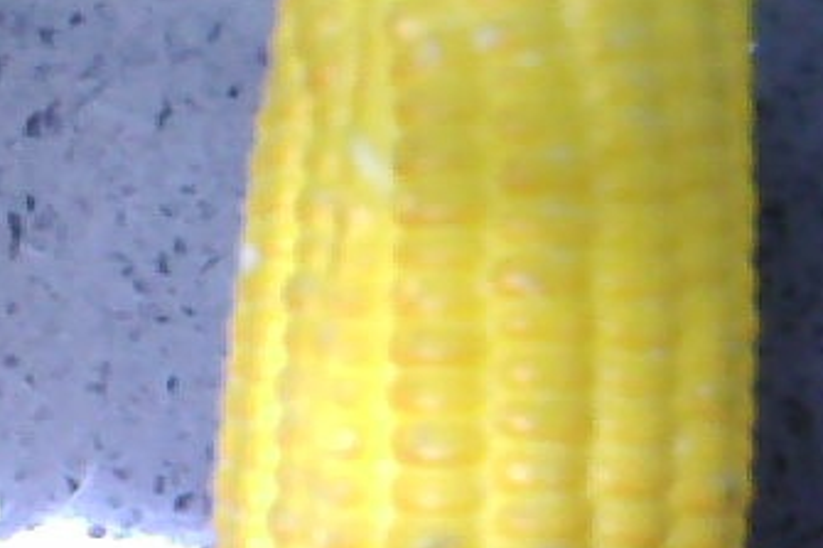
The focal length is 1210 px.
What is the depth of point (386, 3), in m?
0.103
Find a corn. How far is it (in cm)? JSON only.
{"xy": [487, 443], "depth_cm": 9.6}
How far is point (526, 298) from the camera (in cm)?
9.6
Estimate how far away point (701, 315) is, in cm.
9.9
